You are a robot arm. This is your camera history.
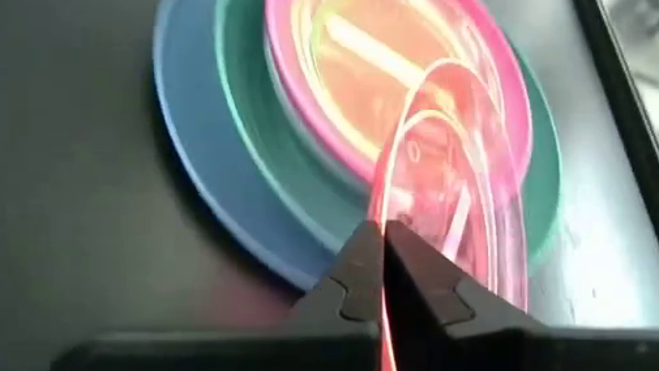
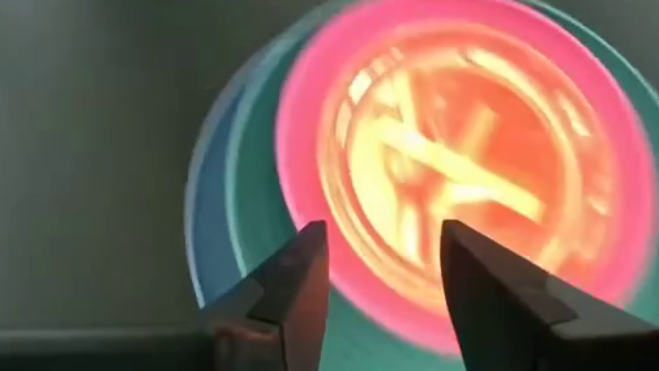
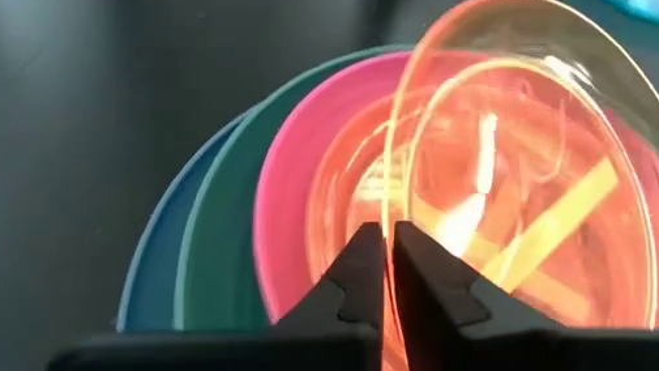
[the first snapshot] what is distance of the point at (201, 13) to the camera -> About 23.3cm from the camera.
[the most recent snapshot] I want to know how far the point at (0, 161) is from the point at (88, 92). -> I'd say 5.7cm.
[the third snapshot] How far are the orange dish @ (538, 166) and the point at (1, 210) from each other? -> roughly 23.4cm
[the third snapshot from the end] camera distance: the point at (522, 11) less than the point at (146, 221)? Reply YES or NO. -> NO.
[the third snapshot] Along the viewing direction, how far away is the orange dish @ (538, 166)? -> It's roughly 15.4cm from the lens.
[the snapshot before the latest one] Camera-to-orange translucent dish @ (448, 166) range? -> About 22.3cm.
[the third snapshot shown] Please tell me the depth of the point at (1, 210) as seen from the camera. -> 19.8cm from the camera.
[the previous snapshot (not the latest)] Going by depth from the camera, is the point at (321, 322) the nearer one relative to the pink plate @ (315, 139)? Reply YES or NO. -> YES.
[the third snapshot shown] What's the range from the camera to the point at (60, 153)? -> Somewhere near 21.8cm.
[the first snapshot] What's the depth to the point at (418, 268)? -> Looks like 7.8cm.
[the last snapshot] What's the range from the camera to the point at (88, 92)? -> About 24.1cm.
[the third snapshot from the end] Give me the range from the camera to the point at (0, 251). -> It's roughly 17.5cm from the lens.
